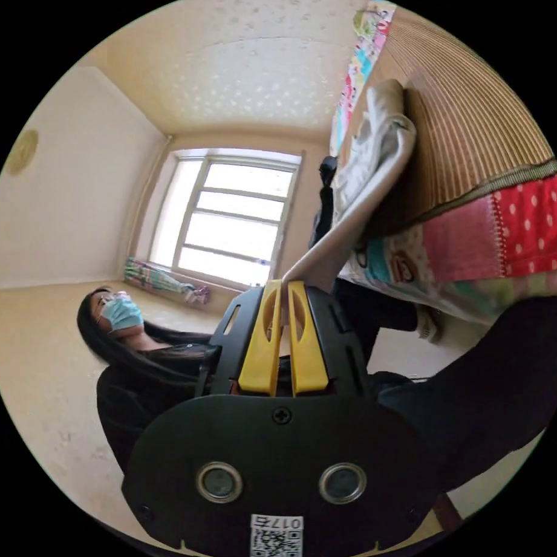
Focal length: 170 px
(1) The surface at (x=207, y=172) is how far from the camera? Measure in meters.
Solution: About 2.04 m
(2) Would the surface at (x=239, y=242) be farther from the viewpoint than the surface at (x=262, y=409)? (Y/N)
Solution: Y
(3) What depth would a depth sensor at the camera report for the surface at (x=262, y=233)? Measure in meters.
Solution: About 1.95 m
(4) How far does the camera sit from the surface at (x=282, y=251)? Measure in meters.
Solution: About 1.83 m
